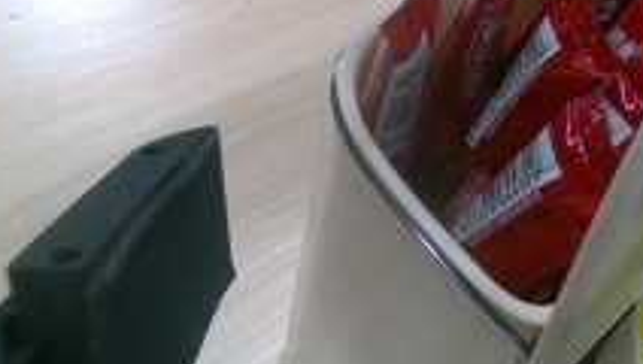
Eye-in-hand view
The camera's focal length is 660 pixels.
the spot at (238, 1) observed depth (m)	0.35
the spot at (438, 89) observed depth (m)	0.15
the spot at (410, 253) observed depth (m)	0.12
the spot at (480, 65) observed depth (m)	0.15
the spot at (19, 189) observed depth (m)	0.27
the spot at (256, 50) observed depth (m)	0.33
